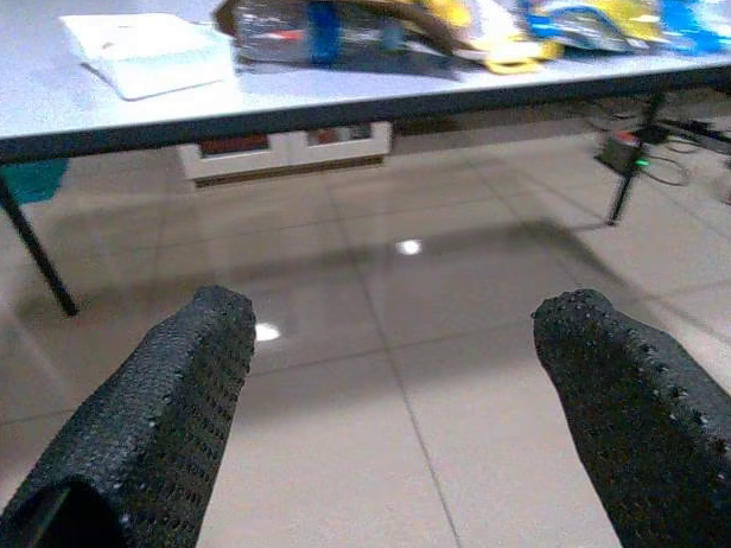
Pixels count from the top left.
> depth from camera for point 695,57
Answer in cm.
It's 45.1 cm away.
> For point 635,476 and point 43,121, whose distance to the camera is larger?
Probably point 43,121.
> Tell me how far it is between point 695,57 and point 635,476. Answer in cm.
Approximately 52.4 cm.
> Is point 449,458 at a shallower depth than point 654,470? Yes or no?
No
